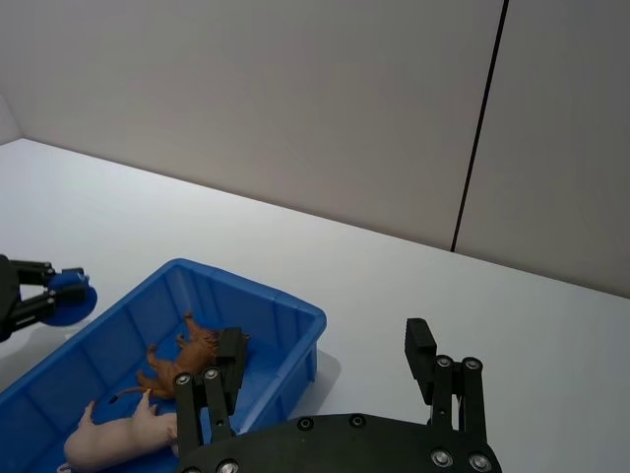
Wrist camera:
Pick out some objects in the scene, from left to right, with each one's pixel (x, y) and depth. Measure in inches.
blue plastic bin: [38, 412]; 11.5 in
pink pig figurine: [92, 448]; 11.1 in
brown lion figurine: [199, 353]; 13.6 in

